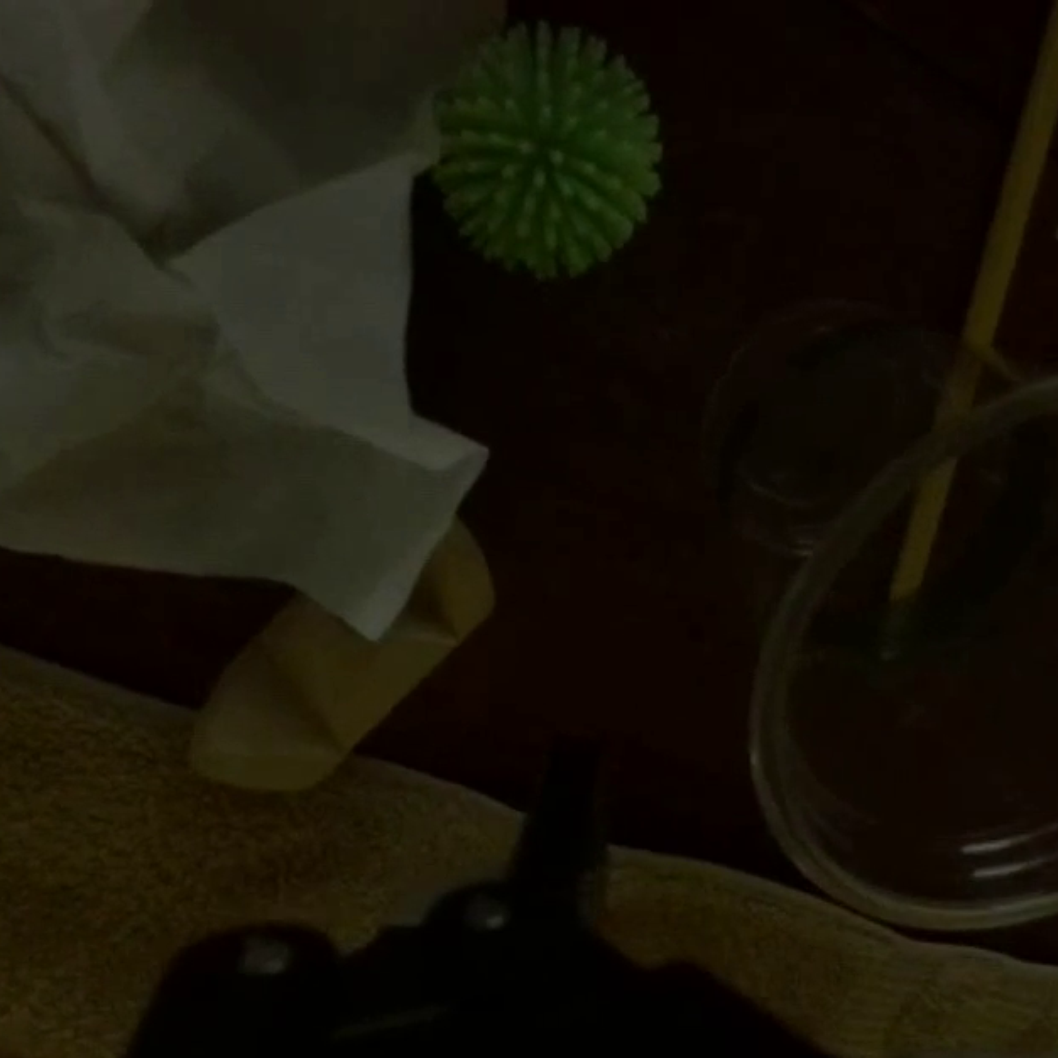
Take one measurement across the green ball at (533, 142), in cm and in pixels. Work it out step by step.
True size ≈ 3.6 cm
Opposite edges: (457, 80), (637, 227)
Size in pixels = √((637 − 457)² + (227 − 80)²) = 232 px
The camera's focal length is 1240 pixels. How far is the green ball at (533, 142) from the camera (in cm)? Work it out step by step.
Depth = focal length × true size / size in pixels = 1240 × 3.6 / 232 = 19.2 cm
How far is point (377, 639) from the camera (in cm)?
23.9
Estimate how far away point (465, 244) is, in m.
0.23
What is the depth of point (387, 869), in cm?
28.4
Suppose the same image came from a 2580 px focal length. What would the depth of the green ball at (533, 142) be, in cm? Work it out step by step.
Depth = focal length × true size / size in pixels = 2580 × 3.6 / 232 = 40.0 cm
